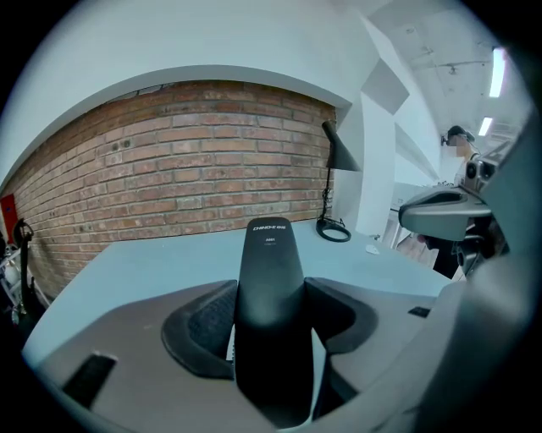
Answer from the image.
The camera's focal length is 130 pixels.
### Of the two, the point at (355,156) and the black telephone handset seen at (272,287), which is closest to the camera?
black telephone handset seen at (272,287)

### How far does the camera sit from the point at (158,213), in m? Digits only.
0.460

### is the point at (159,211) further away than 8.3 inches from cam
Yes.

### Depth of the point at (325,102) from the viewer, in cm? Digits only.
56.9

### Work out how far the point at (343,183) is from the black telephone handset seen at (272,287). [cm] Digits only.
76.0

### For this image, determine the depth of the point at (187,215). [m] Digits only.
0.508

